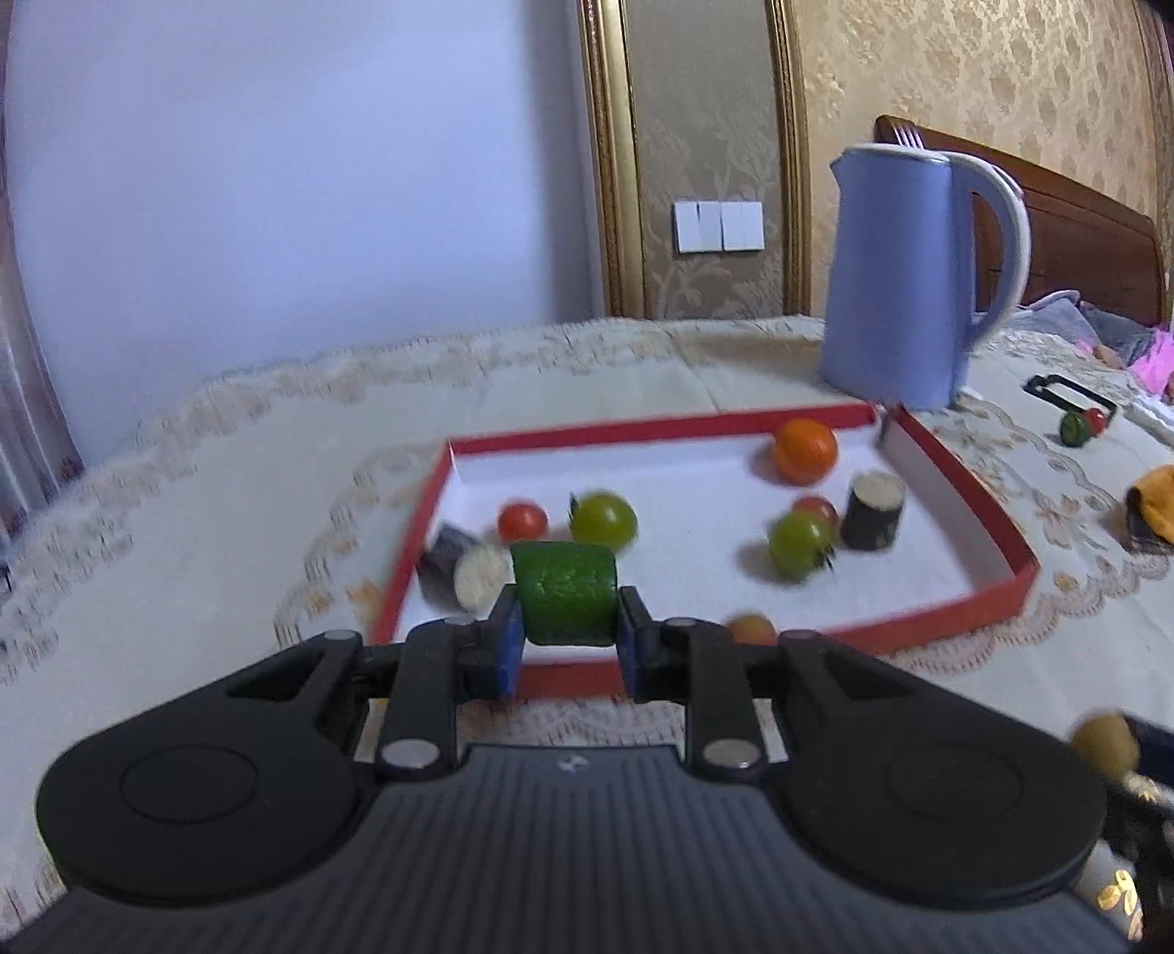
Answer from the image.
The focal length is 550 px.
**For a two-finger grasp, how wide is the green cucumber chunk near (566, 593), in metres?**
0.025m.

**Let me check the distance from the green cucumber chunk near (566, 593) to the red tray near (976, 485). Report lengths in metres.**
0.271m.

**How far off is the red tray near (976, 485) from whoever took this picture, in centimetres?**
25.8cm.

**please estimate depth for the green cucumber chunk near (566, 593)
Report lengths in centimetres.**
13.0cm.

